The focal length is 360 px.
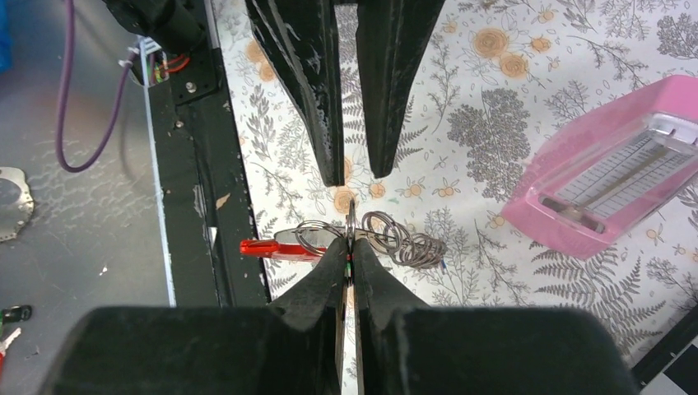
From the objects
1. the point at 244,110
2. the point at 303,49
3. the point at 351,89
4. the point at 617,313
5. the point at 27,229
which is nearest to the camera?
the point at 303,49

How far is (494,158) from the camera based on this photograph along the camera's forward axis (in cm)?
39.2

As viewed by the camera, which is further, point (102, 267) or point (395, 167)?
point (102, 267)

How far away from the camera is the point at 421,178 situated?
1.331ft

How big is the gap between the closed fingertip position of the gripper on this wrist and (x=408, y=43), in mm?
80

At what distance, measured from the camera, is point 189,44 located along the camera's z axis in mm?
498

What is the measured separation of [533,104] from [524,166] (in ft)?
0.24

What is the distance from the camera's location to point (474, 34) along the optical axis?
0.43m

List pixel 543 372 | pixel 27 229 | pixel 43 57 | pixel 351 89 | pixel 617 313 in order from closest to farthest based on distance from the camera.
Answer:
1. pixel 543 372
2. pixel 617 313
3. pixel 351 89
4. pixel 27 229
5. pixel 43 57

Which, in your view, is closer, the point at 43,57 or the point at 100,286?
the point at 100,286

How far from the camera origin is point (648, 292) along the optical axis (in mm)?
334

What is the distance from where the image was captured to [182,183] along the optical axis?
18.62 inches

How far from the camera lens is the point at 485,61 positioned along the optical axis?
41.7cm

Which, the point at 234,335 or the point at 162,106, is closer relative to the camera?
the point at 234,335

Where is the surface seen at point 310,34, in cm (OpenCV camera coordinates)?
(-1.3, -5.1, 10.8)

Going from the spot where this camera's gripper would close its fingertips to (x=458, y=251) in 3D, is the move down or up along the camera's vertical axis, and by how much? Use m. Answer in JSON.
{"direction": "down", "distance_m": 0.035}

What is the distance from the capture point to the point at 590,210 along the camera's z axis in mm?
277

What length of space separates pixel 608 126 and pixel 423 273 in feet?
0.72

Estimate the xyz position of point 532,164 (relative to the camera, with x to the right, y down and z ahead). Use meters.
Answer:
(0.190, -0.039, 0.374)

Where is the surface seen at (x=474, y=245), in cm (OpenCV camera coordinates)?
(13.0, 4.7, 37.8)

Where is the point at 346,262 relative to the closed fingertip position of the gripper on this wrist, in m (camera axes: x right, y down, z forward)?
(-0.001, 0.002, -0.033)

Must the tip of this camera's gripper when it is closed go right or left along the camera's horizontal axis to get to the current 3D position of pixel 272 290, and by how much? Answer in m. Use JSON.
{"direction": "left", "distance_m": 0.093}

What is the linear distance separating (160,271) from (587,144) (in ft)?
1.56

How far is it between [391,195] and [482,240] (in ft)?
0.36

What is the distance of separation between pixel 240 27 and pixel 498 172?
1.334 ft

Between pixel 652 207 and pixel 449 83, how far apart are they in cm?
25.3

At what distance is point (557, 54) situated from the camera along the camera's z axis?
1.311ft
